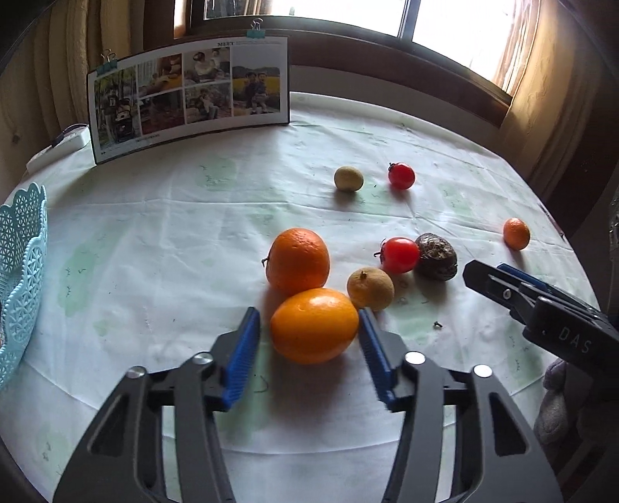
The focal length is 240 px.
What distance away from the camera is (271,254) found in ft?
0.413

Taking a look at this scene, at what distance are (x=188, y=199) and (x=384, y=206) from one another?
0.588 ft

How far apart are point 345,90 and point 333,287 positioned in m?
0.662

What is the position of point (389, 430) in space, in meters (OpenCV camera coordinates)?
(0.045, 0.096, 0.097)

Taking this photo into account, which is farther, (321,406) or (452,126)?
(452,126)

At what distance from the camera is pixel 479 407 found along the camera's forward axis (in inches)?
1.80

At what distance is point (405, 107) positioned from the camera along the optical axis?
1.962 feet

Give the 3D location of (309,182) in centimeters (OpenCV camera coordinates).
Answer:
(0.3, -6.9, 22.0)

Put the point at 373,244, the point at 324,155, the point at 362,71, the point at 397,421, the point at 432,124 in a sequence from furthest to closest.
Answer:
the point at 362,71, the point at 432,124, the point at 324,155, the point at 373,244, the point at 397,421

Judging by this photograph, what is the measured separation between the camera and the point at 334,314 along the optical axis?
0.336 feet

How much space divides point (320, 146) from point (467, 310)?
0.240 m

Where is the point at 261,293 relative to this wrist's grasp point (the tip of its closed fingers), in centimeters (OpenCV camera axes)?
(-2.7, -1.1, 0.9)

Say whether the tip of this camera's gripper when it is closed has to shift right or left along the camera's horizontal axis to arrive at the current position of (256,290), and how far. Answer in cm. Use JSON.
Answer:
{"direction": "left", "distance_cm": 3.0}

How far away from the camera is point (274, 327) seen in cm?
10.3

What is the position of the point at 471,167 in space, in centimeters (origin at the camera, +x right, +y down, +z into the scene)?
(29.8, -15.7, 33.3)

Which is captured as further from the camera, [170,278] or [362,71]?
[362,71]

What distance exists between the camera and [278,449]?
8.6cm

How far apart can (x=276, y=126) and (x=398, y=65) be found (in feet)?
1.762

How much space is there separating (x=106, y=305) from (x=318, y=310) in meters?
0.140

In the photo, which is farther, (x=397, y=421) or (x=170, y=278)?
(x=170, y=278)

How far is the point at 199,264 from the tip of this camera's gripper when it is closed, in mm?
78

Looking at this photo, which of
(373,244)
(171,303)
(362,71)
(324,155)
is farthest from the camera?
(362,71)

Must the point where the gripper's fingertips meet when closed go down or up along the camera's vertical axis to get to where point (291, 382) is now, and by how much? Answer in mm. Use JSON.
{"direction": "down", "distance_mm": 31}

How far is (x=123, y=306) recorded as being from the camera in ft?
0.385

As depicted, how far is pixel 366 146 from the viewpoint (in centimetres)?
29.1

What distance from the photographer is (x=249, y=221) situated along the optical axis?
17.6 cm

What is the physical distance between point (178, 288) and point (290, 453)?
11.6 centimetres
